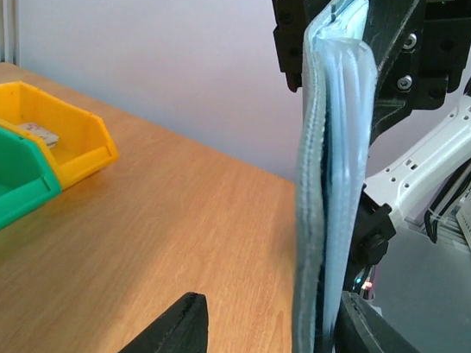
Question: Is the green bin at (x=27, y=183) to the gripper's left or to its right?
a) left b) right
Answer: a) left

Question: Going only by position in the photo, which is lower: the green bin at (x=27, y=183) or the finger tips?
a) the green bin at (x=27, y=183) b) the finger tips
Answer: b) the finger tips

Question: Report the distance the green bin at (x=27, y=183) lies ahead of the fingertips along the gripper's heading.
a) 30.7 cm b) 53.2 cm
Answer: a) 30.7 cm

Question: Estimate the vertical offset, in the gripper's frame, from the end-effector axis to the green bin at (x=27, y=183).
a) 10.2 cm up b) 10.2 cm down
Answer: b) 10.2 cm down

